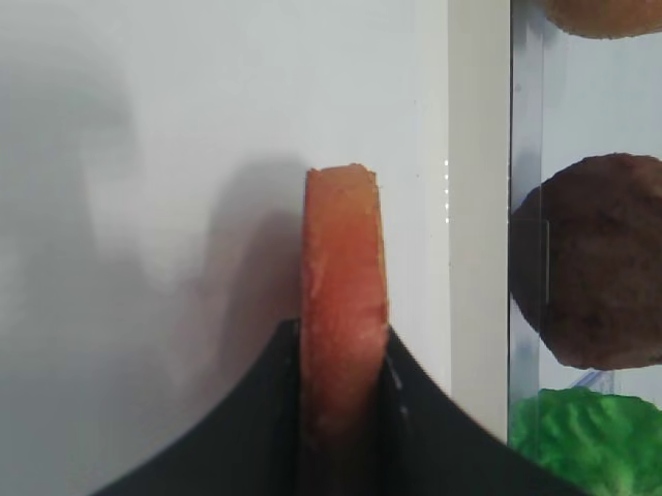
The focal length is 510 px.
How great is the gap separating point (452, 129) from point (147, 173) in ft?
0.409

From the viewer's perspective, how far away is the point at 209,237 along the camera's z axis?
144mm

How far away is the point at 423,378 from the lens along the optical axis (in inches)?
3.57

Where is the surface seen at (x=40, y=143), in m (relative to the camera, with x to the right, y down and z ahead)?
(-0.066, -0.019, 0.116)

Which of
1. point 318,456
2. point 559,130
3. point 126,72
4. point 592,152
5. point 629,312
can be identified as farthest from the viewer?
point 592,152

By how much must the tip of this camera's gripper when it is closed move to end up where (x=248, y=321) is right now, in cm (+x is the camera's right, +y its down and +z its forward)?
(-2.6, 0.2, 3.3)

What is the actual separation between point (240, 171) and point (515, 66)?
0.114 metres

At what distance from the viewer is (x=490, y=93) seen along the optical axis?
0.643 feet

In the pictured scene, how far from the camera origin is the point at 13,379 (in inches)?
4.59

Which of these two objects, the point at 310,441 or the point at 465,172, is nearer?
the point at 310,441

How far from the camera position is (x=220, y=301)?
5.82 inches

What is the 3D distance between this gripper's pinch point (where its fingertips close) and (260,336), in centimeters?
4.4

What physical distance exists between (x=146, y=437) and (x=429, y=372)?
0.391 ft

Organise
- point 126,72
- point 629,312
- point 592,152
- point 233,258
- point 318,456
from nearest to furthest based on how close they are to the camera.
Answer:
1. point 318,456
2. point 126,72
3. point 233,258
4. point 629,312
5. point 592,152

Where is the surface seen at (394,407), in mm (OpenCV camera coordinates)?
(11, 31, 86)

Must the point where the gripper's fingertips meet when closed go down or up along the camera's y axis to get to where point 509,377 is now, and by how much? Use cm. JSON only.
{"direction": "down", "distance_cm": 3.6}

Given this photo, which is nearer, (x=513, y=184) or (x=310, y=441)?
(x=310, y=441)

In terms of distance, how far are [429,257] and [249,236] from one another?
0.282 ft

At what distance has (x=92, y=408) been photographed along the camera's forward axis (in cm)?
12.8

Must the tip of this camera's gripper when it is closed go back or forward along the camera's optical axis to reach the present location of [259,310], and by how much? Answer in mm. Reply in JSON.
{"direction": "forward", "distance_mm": 35}

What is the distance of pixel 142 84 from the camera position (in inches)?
5.07

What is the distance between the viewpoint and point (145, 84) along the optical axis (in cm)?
12.9

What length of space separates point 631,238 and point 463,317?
7.0cm

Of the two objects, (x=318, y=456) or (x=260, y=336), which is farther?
(x=260, y=336)

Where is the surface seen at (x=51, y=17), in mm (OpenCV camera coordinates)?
(-63, -47, 115)

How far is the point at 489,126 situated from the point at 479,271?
59 mm

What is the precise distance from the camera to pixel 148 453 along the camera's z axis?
0.138 metres
